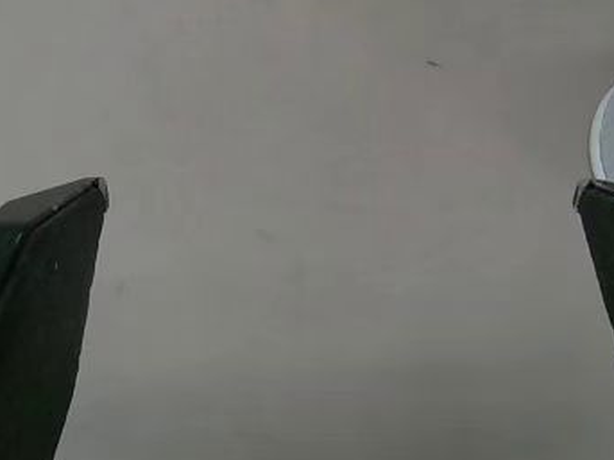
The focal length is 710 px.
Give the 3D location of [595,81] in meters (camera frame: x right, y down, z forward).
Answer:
(0.078, -0.040, 0.189)

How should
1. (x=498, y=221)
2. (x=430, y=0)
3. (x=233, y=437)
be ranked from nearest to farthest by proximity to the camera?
(x=233, y=437) → (x=498, y=221) → (x=430, y=0)

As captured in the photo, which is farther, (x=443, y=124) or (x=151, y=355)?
(x=443, y=124)

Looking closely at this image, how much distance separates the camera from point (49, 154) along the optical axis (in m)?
0.174

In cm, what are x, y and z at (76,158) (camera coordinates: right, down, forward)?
(-5.8, -1.8, 17.4)

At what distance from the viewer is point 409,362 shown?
0.492 feet

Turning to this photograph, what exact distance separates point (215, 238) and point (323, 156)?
0.034 m

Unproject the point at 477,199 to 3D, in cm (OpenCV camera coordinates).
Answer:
(4.1, -0.8, 17.1)

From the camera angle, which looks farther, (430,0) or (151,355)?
(430,0)

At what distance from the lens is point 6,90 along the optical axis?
7.22 inches

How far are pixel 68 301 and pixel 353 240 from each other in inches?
3.49

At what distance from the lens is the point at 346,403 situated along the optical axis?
145 mm

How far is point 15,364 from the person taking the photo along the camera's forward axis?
0.069m

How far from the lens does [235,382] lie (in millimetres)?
147

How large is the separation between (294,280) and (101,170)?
56 mm

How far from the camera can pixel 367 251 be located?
164mm

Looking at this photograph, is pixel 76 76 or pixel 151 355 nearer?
pixel 151 355

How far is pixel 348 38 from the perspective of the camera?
0.195m

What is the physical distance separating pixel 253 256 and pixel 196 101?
4.8cm

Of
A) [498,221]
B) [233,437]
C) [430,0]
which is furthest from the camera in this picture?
[430,0]

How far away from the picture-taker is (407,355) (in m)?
0.151

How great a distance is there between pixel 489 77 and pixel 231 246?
84mm
